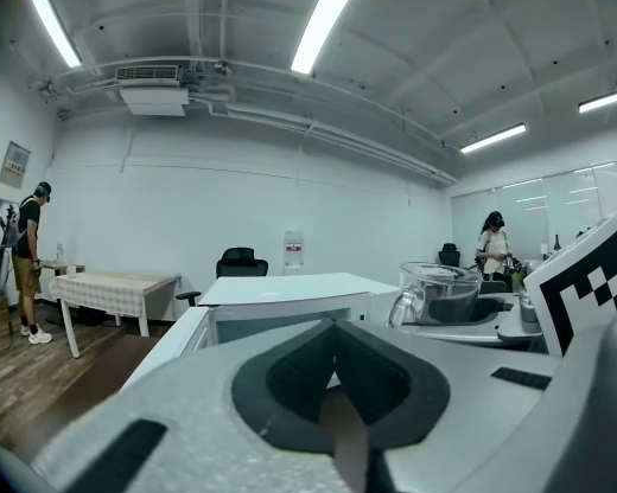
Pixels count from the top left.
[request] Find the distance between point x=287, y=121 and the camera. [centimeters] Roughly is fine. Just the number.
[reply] 206
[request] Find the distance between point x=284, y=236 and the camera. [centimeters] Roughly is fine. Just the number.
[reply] 249
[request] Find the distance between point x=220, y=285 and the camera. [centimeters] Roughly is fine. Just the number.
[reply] 45
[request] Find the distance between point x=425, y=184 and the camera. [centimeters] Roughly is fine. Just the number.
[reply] 353
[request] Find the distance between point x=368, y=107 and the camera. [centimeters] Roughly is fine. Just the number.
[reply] 238
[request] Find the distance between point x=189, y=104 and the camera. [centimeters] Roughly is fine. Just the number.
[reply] 176
